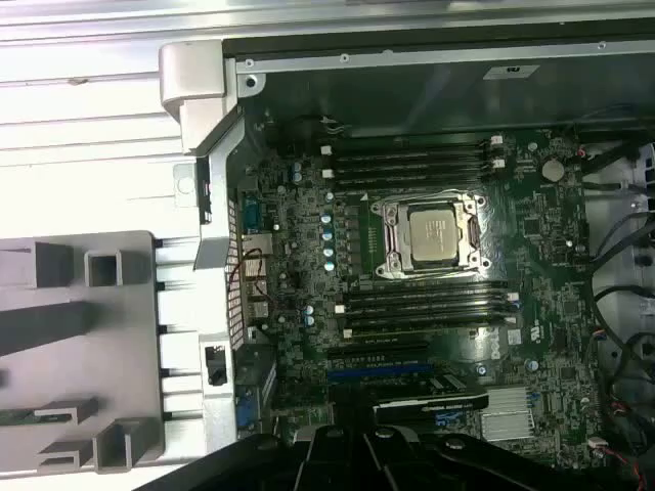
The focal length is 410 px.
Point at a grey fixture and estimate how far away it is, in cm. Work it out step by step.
Location: (122, 349)
Edges: (73, 234), (82, 466)
Size in the image = √((82 - 73)² + (466 - 234)²) = 232 px
Real size ≈ 20.1 cm
Depth = focal length · real size / size in the image = 410 · 20.1 / 232 = 35.5 cm
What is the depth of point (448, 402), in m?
0.29
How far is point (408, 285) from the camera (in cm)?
35.7
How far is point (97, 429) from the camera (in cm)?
35.9
